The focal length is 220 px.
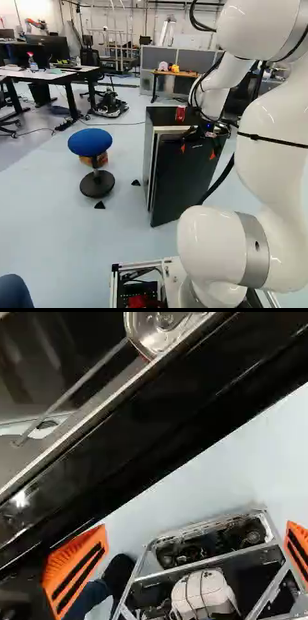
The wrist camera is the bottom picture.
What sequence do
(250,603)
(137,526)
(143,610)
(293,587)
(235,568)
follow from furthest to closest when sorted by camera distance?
(137,526)
(143,610)
(235,568)
(250,603)
(293,587)

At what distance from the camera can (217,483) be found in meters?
0.90

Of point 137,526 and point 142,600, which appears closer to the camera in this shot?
point 142,600

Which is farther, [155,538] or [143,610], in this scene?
[155,538]

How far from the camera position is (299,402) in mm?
736

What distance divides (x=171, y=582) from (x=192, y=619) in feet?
0.47

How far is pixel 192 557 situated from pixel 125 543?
36.6cm

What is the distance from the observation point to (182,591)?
597 millimetres

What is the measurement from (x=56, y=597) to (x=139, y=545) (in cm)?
102.1

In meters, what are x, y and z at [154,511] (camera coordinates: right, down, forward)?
(0.004, 0.209, 1.007)

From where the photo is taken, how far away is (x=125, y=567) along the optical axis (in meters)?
1.12

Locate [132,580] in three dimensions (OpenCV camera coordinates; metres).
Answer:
(-0.074, 0.399, 0.768)

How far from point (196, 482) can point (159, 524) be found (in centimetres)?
27.9

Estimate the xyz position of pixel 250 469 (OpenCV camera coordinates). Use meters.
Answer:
(0.390, 0.013, 0.847)

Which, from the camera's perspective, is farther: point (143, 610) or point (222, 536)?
point (222, 536)

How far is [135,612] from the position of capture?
2.406 feet

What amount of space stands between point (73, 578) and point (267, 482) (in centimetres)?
87.1

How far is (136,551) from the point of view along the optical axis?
3.637 ft

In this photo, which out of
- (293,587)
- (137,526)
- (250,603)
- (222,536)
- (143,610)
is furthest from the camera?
(137,526)

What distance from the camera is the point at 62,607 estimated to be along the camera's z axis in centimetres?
12.8

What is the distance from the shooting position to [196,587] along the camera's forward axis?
580mm

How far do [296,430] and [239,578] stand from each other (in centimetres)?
57.3

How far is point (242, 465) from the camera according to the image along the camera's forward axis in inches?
33.46
